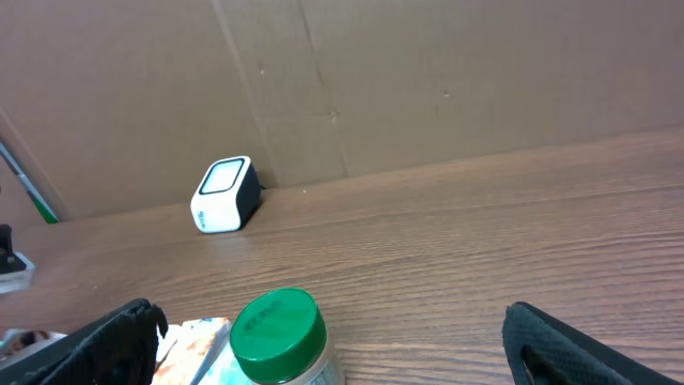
Sideways distance, fingertips to the green-lidded jar, in inches? Number only. Count right as positive.

-1.5

How far ahead along the tool axis is the green-lidded jar from the TCP, in inches? Number only.

3.7

How far do you have to raise or lower the gripper, in its own frame, to point straight at the green-lidded jar, in inches? Number only. Count down as positive.

4.5

